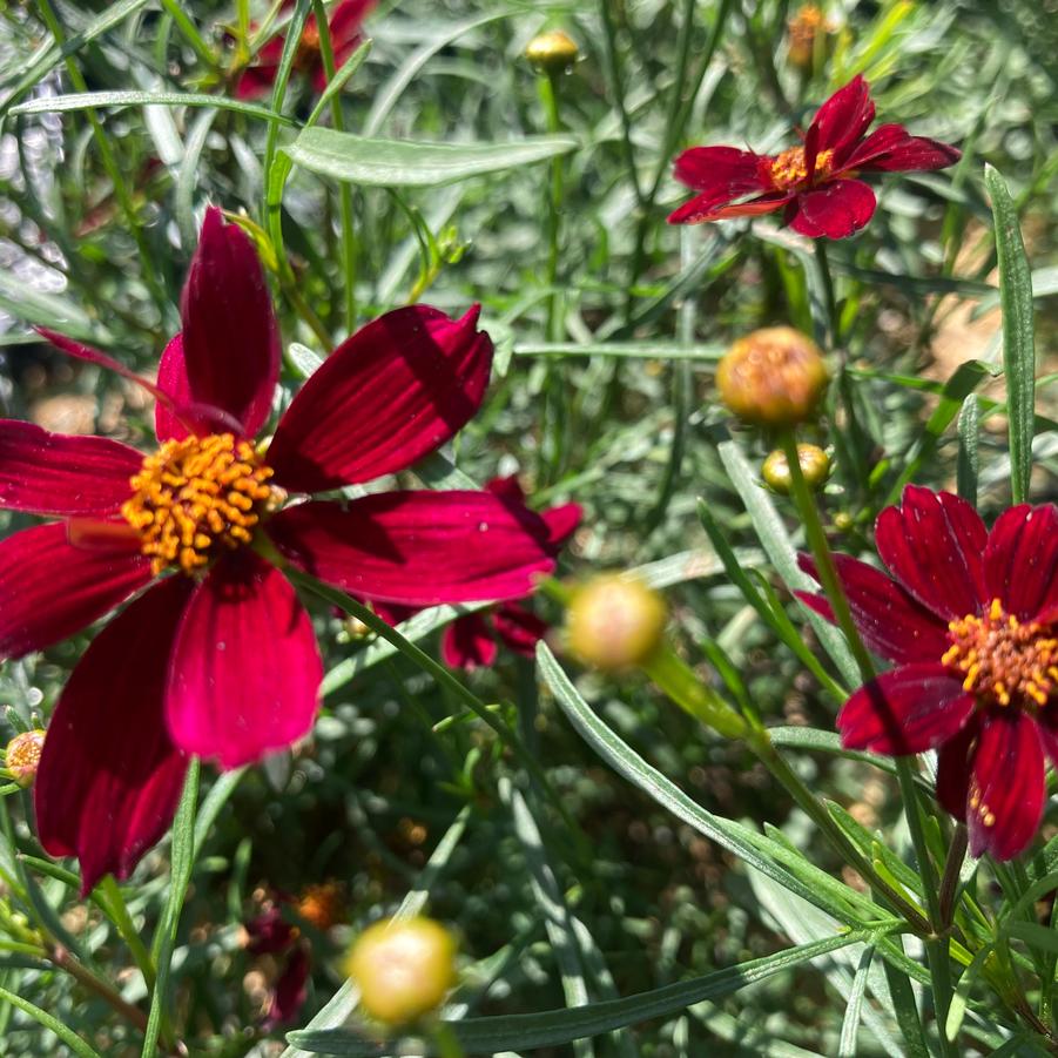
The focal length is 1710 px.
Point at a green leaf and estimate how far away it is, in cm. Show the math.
Pixel: (583, 1016)
Opposite edges: (301, 1049), (864, 936)
Size in pixels = √((864 − 301)² + (1049 − 936)²) = 574 px
True size ≈ 4.3 cm
Distance = focal length × true size ÷ size in pixels = 1710 × 4.3 ÷ 574 = 12.8 cm
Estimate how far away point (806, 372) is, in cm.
10.3
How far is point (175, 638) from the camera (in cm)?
13.1
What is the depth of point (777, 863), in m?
0.137
